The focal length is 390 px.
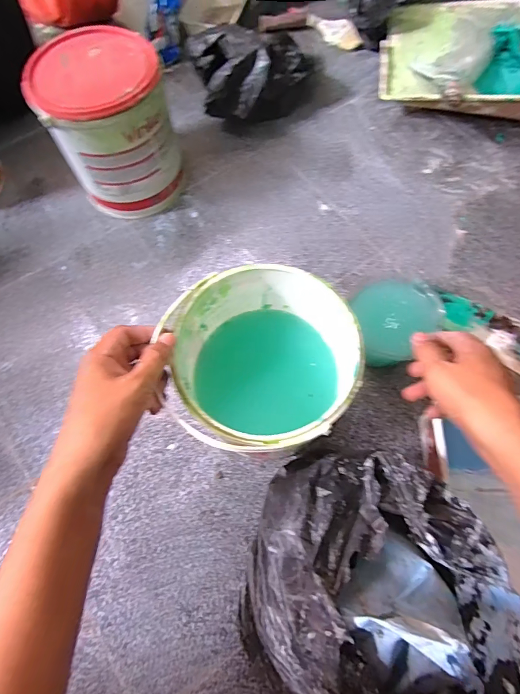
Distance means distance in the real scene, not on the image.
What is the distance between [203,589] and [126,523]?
0.124 meters

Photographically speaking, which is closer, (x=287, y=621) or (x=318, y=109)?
(x=287, y=621)

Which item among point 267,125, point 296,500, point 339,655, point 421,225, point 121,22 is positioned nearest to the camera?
point 339,655

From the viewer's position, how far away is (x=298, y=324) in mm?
482

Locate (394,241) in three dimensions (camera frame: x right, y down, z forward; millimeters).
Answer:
(218, -171, 632)

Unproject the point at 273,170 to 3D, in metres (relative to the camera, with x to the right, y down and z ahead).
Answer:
(0.024, -0.316, 0.695)

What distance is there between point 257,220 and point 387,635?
57.7cm

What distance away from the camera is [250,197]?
67.4 centimetres

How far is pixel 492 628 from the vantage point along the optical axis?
0.368m

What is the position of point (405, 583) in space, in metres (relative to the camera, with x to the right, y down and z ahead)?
(0.145, 0.236, 0.389)

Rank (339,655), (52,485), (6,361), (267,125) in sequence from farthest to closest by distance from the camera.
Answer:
(267,125), (6,361), (339,655), (52,485)

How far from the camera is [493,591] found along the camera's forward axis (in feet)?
1.243

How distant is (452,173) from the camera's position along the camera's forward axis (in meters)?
0.692

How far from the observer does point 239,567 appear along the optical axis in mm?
469

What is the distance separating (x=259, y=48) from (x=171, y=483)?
701mm

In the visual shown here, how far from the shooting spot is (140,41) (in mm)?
534

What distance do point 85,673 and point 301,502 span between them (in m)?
0.318

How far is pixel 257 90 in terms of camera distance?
0.673 meters

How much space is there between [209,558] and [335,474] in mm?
201

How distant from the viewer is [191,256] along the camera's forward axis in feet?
2.092

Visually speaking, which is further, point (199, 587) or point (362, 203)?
point (362, 203)

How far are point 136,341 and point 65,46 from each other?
1.508 ft

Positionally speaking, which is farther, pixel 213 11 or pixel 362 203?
pixel 213 11
